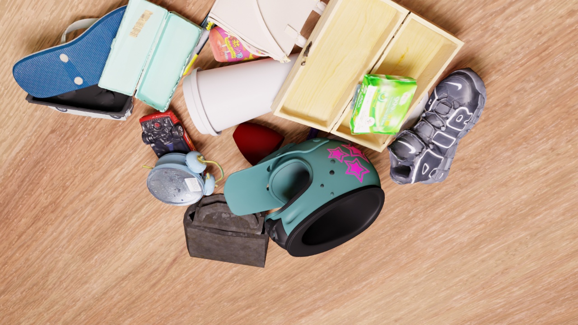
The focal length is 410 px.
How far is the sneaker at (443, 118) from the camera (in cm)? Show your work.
Opposite edges: (482, 80), (399, 184)
True size across the view ~ 24.6 cm
Size in pixels = sqrt((482 - 399)**2 + (184 - 80)**2) = 133 px
Depth = focal length * true size / size in pixels = 410 * 24.6 / 133 = 75.8 cm
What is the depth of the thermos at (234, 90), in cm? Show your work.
Opposite edges: (183, 81), (294, 64)
True size across the view ~ 21.0 cm
Size in pixels = sqrt((294 - 183)**2 + (81 - 64)**2) = 112 px
Depth = focal length * true size / size in pixels = 410 * 21.0 / 112 = 76.9 cm
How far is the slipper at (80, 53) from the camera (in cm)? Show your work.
Opposite edges: (12, 72), (125, 12)
True size across the view ~ 23.9 cm
Size in pixels = sqrt((125 - 12)**2 + (72 - 12)**2) = 128 px
Depth = focal length * true size / size in pixels = 410 * 23.9 / 128 = 76.6 cm
